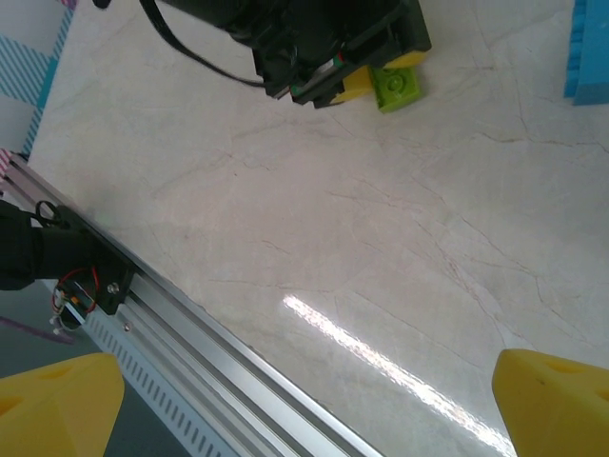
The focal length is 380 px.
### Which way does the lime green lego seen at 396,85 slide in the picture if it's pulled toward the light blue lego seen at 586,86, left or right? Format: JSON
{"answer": "right"}

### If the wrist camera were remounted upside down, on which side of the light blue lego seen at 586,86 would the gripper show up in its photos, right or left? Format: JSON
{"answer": "right"}

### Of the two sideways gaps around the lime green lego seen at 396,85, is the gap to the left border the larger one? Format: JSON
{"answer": "yes"}

